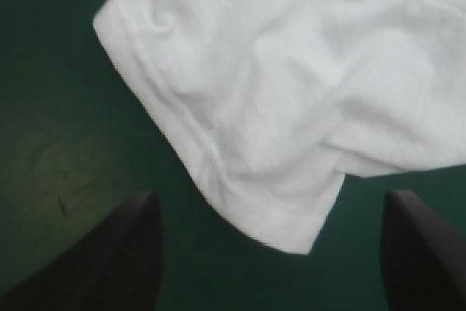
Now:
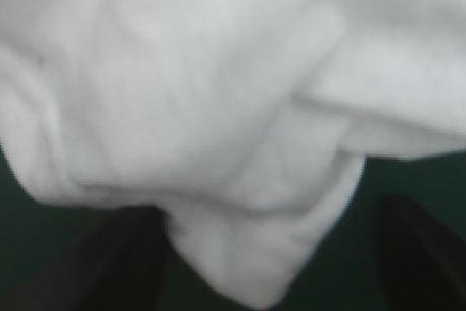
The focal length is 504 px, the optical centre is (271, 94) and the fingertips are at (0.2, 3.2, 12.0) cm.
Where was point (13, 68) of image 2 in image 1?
[198, 129]
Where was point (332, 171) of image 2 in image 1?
[331, 179]
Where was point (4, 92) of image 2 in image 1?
[190, 140]
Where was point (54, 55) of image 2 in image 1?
[218, 124]
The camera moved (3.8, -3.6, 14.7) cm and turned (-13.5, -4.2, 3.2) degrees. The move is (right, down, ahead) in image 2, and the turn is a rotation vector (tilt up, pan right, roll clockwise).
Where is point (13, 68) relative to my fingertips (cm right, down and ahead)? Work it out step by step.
Same point in image 1: (198, 129)
Lens distortion: small
Corrected for the turn = (198, 129) rotated by (13.5, 4.2, -3.2) degrees = (234, 13)
Shift in x = 234 - 13 = 221 px
Pixels from centre = 234 - 271 = -37 px
Depth = (focal length · move right - pixels from centre · move ahead) / shift = (504 · 3.8 - (-37) · 14.7) / 221 = (1915.2 - (-543.9)) / 221 = 2459.1 / 221 = 11.1 cm
Right of the camera = (x - centre x) · depth / focal length = (13 - 271) · 11.1 / 504 = -5.7 cm
Down from the camera = (y - centre y) · depth / focal length = (68 - 94) · 11.1 / 504 = -0.6 cm
From the fingertips = (right, down, depth) - fingertips = (-5.7, -0.6, 11.1) - (0.2, 3.2, 12.0) = (-5.9, -3.8, -0.9) cm
Would the fingertips close on that exact spot? no
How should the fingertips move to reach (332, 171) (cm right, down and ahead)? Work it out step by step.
Same point in image 1: (331, 179)
Lens distortion: small
Corrected for the turn = (331, 179) rotated by (13.5, 4.2, -3.2) degrees = (369, 55)
Shift in y = 55 - 171 = -116 px
Pixels from centre = 55 - 94 = -39 px
Depth = (focal length · move down - pixels from centre · move ahead) / shift = (504 · (-3.6) - (-39) · 14.7) / (-116) = (-1814.4 - (-573.3)) / (-116) = -1241.1 / (-116) = 10.7 cm
Right of the camera = (x - centre x) · depth / focal length = (332 - 271) · 10.7 / 504 = 1.3 cm
Down from the camera = (y - centre y) · depth / focal length = (171 - 94) · 10.7 / 504 = 1.6 cm
From the fingertips = (right, down, depth) - fingertips = (1.3, 1.6, 10.7) - (0.2, 3.2, 12.0) = (1.1, -1.6, -1.3) cm
Would the fingertips close on that exact spot? no
